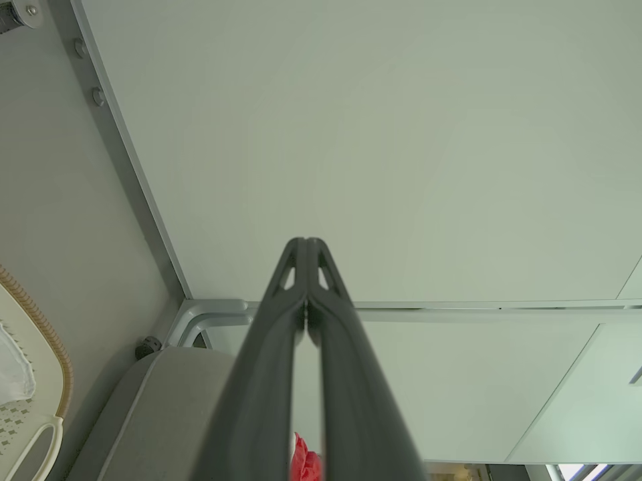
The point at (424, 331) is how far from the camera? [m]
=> ~0.944 m
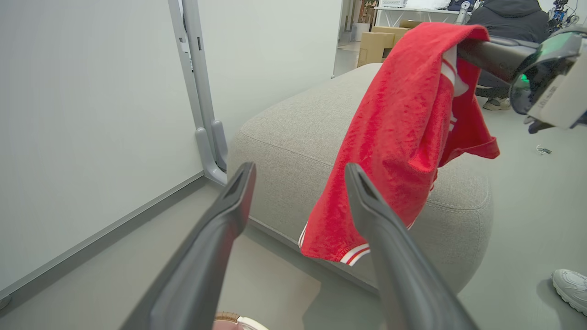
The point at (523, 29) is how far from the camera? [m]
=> ~1.341 m
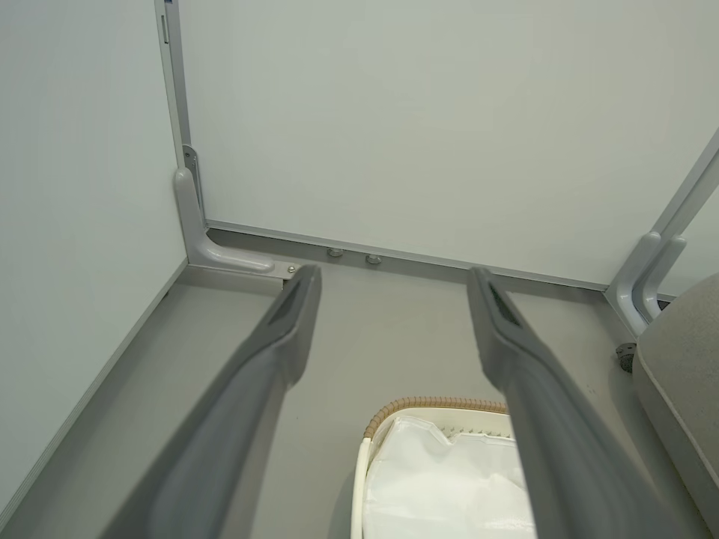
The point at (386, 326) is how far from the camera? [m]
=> ~0.792 m
